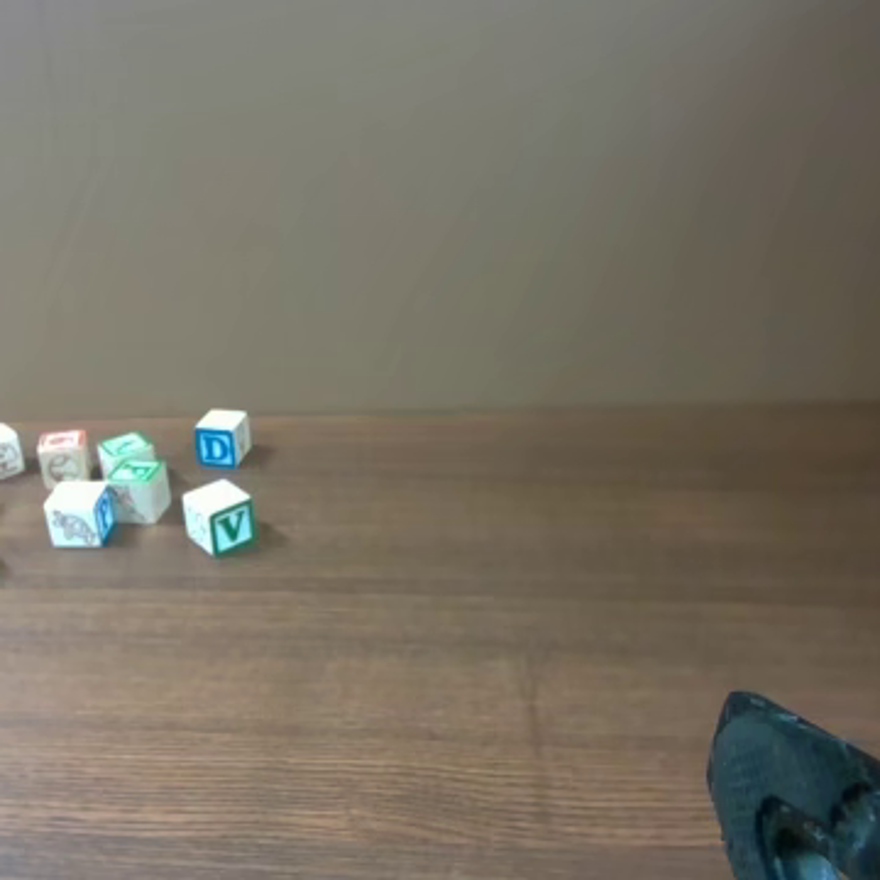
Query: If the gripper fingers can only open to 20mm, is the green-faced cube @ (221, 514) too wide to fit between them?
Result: Yes
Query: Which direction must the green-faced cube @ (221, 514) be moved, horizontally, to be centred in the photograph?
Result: Right
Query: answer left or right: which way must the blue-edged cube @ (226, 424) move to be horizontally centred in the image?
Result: Right
